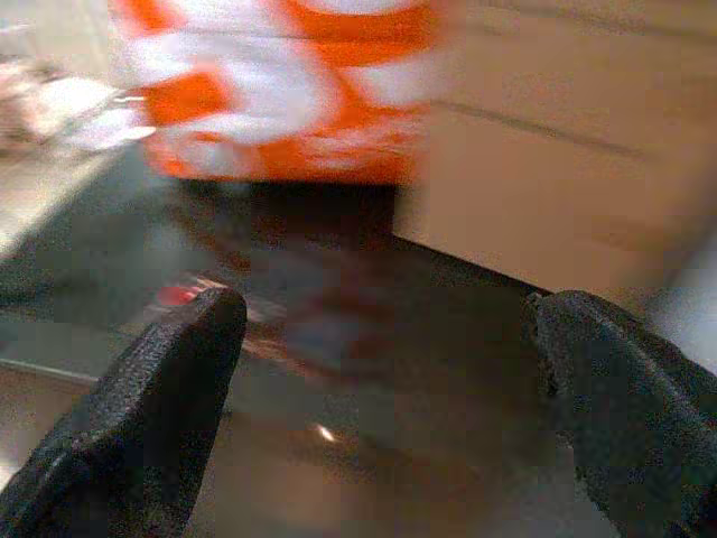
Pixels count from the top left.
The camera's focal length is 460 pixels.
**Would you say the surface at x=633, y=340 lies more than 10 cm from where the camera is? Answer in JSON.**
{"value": false}

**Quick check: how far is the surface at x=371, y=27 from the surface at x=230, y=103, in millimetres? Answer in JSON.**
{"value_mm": 121}

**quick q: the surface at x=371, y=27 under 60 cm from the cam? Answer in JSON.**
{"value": true}

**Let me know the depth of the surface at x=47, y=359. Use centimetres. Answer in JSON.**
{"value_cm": 30.8}

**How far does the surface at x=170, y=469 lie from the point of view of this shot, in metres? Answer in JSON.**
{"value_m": 0.067}

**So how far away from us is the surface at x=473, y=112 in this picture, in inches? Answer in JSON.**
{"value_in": 10.5}

